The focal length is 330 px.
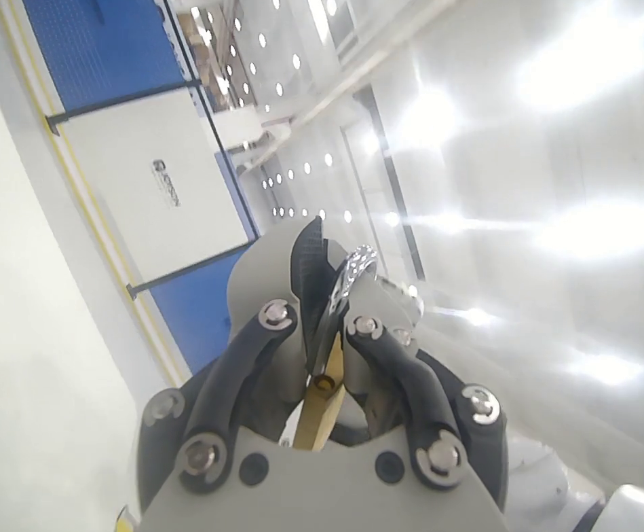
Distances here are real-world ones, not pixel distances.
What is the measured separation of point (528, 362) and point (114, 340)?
5420mm

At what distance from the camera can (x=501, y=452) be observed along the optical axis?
2.59 inches

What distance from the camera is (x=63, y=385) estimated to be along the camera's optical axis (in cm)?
36.5

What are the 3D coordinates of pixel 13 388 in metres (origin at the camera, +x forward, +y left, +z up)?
(0.286, 0.275, -0.110)

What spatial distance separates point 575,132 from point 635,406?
358.1 cm

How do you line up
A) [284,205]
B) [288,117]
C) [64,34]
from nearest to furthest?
[64,34], [288,117], [284,205]

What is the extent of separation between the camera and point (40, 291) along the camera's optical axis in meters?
0.386

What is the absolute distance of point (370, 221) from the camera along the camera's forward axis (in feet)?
22.140

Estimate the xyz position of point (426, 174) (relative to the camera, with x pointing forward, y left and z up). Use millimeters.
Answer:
(5121, -1698, 1485)

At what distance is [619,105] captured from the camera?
2.962m

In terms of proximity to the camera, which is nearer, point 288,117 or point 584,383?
point 584,383

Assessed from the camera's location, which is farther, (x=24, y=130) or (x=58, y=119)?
(x=58, y=119)

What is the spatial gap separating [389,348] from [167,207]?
3057 mm

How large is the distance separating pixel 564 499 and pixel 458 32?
5071mm

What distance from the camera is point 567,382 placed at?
4.504 meters

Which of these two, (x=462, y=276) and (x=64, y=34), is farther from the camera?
(x=462, y=276)

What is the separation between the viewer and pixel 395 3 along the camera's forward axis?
4073 millimetres

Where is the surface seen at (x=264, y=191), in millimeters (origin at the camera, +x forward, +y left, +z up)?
(8527, 1503, 1974)

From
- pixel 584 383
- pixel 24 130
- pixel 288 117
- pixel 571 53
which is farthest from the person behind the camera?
pixel 288 117

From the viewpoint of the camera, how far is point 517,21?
3.370 metres

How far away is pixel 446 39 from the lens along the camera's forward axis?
13.317ft

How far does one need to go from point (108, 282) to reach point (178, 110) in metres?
1.521

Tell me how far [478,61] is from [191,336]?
15.237 feet
